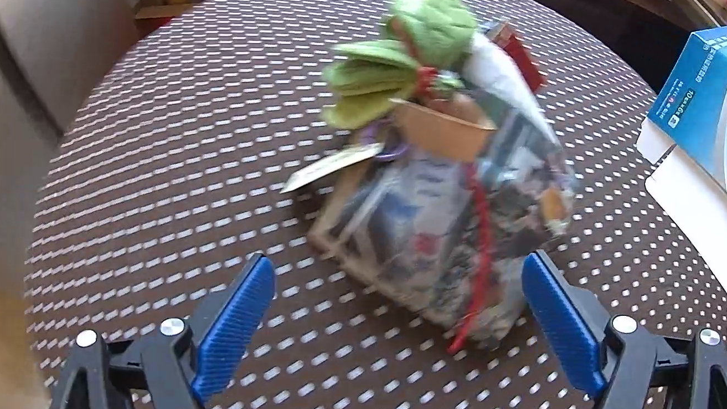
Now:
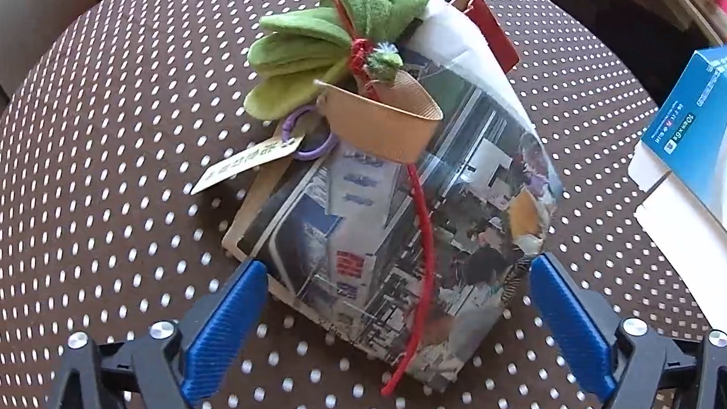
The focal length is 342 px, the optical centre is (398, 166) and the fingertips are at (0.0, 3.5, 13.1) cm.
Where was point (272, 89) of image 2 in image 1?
[349, 106]
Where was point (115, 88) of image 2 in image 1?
[195, 103]
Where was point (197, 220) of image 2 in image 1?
[289, 212]
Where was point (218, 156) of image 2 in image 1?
[302, 159]
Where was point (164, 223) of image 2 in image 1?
[256, 214]
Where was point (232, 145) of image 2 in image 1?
[315, 151]
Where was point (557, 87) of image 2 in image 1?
[581, 100]
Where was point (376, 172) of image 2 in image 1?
[443, 171]
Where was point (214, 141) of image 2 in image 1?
[294, 147]
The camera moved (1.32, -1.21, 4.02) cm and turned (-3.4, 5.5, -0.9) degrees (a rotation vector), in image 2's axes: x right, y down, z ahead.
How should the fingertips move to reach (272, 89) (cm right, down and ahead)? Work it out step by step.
Match in image 1: (349, 106)
Lens distortion: too large to triangulate
Depth by eye ≈ 13.6 cm
Right of the camera ≈ -5.4 cm
Down from the camera ≈ -3.3 cm
Offset = (right, down, depth) - fingertips = (-5.4, -3.3, 13.6) - (0.0, 3.5, 13.1) = (-5.4, -6.8, 0.5) cm
Between the fingers? no
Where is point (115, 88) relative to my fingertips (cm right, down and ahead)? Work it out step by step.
Match in image 1: (195, 103)
Lens distortion: too large to triangulate
Depth by eye ≈ 16.2 cm
Right of the camera ≈ -18.6 cm
Down from the camera ≈ -5.0 cm
Offset = (right, down, depth) - fingertips = (-18.6, -5.0, 16.2) - (0.0, 3.5, 13.1) = (-18.6, -8.5, 3.1) cm
Between the fingers? no
